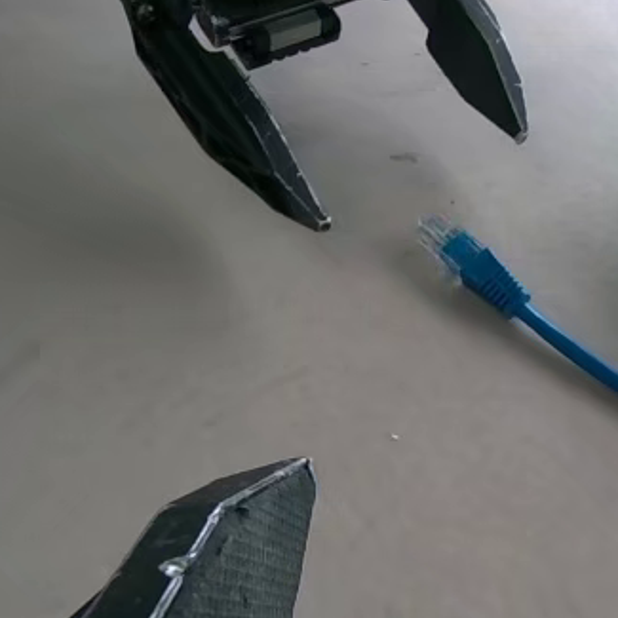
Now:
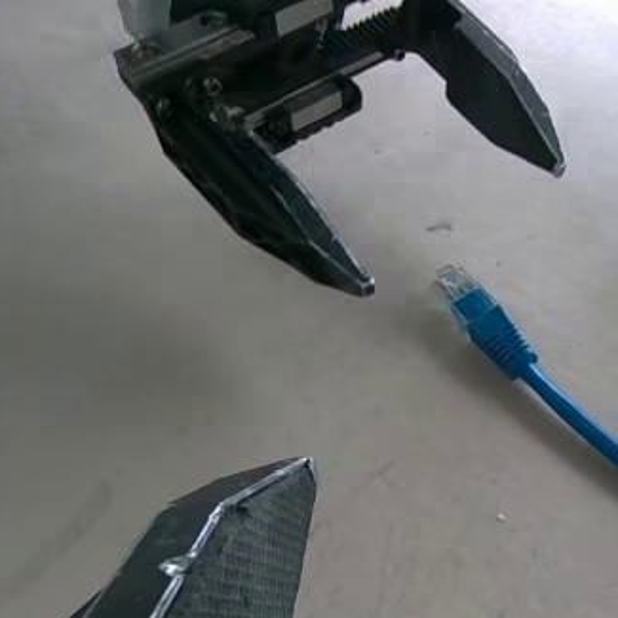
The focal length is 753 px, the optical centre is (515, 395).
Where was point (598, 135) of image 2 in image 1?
[577, 98]
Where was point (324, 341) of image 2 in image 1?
[267, 248]
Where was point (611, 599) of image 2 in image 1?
[482, 532]
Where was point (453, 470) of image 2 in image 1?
[363, 390]
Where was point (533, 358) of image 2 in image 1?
moved
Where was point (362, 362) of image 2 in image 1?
[300, 275]
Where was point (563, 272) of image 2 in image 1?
[511, 224]
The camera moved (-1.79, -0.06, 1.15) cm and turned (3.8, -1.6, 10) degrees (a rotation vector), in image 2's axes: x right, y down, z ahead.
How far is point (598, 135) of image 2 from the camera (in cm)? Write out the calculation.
In image 1: (577, 98)
Lens distortion: small
Corrected for the turn = (577, 98) rotated by (-3.8, 1.6, -10) degrees = (549, 146)
Disparity in x = 549 - 598 = -49 px
Pixels from centre = 549 - 515 = 34 px
Depth = (focal length * move right - pixels from centre * move ahead) / disparity = (753 * (-1.79) - 34 * 1.15) / (-49) = (-1347.87 - 39.1) / (-49) = -1386.97 / (-49) = 28.3 cm
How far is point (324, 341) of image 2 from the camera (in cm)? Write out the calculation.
In image 1: (267, 248)
Lens distortion: small
Corrected for the turn = (267, 248) rotated by (-3.8, 1.6, -10) degrees = (275, 343)
Disparity in x = 275 - 324 = -49 px
Pixels from centre = 275 - 515 = -240 px
Depth = (focal length * move right - pixels from centre * move ahead) / disparity = (753 * (-1.79) - (-240) * 1.15) / (-49) = (-1347.87 - (-276)) / (-49) = -1071.87 / (-49) = 21.9 cm
